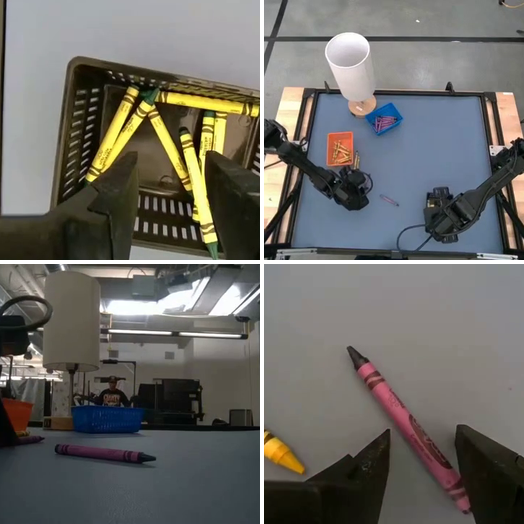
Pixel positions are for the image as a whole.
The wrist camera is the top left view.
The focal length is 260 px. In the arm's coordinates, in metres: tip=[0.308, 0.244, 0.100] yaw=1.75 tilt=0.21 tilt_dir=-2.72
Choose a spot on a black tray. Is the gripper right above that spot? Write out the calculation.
Black tray: pixel (78, 129)
Where the gripper would land: (169, 124)
Offset right in the picture ≈ -0.061 m
Offset up in the picture ≈ 0.003 m
Picture right, in the arm's axes = (cos(yaw), sin(yaw)) = (cos(1.75), sin(1.75)) = (-0.178, 0.984)
Picture up, in the arm's axes = (-sin(yaw), cos(yaw)) = (-0.984, -0.178)
Move = offset right × picture right + offset up × picture up = -0.061 × (-0.178, 0.984) + 0.003 × (-0.984, -0.178) = (0.008, -0.061) m
New position = tip + move = (0.308, 0.244) + (0.008, -0.061) = (0.316, 0.183) m
Length of the move = √(0.008² + (-0.061)²) = 0.062 m
Lined up (within 0.02 m)? 0.062 ≥ 0.02, so no
